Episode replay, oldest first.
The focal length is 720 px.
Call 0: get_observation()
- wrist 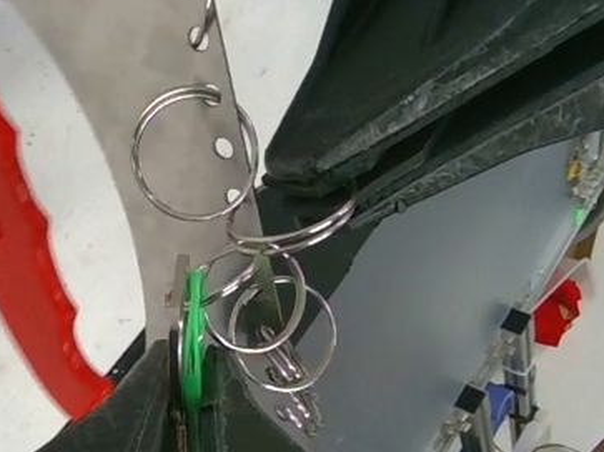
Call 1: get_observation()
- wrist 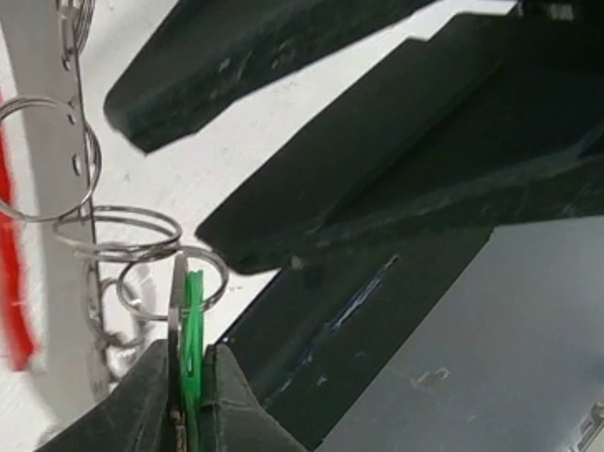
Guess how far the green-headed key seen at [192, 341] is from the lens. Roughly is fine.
About 5 inches.
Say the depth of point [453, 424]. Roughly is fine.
It's roughly 23 inches from the lens.
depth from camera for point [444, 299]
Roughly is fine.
I'd say 19 inches.
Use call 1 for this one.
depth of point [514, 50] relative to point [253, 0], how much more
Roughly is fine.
1 inch.
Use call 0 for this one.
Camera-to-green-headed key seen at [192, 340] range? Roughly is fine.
Somewhere near 5 inches.
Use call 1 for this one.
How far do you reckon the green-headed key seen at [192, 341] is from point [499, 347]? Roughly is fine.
Roughly 20 inches in a straight line.
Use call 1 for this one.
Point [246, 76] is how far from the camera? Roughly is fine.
Depth: 4 inches.
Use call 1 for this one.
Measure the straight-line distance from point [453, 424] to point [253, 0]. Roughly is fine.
Just about 20 inches.
